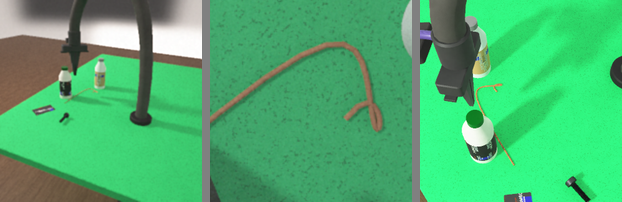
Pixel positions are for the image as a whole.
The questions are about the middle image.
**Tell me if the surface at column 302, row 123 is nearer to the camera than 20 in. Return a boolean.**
true

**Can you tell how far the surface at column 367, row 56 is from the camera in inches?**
10.0 in

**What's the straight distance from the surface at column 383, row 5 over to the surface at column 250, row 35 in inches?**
3.1 in

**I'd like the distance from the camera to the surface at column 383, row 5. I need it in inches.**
9.7 in

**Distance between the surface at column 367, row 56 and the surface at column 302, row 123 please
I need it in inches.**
2.2 in

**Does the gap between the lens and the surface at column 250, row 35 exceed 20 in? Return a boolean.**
false

